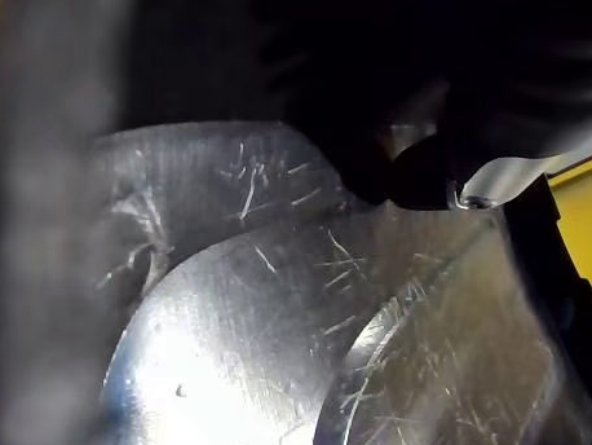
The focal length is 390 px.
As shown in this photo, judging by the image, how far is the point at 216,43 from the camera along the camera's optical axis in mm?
72

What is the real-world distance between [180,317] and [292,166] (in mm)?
41

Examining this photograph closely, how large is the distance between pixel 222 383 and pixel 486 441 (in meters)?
0.079

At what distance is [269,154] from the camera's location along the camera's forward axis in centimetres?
8.7

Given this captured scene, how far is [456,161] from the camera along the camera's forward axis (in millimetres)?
80

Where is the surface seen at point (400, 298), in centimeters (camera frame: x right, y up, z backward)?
(2.7, -2.0, -10.0)

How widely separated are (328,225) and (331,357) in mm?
31

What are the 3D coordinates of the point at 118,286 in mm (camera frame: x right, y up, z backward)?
(-33, -12, -71)

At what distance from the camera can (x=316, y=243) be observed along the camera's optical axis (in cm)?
9.2

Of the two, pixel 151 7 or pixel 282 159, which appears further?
pixel 282 159

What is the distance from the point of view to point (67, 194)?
68 mm

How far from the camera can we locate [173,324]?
7.3 cm

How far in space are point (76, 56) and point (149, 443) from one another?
0.065 m

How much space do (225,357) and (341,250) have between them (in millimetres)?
37

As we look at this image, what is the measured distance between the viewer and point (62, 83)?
0.065 meters

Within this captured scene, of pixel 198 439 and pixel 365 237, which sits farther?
pixel 365 237

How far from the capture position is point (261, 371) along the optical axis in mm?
77

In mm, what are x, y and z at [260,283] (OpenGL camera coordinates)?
(-8, -13, -82)

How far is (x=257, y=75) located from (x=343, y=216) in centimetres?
4.0

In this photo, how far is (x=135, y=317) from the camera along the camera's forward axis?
0.235 feet

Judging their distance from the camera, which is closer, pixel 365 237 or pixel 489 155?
pixel 489 155
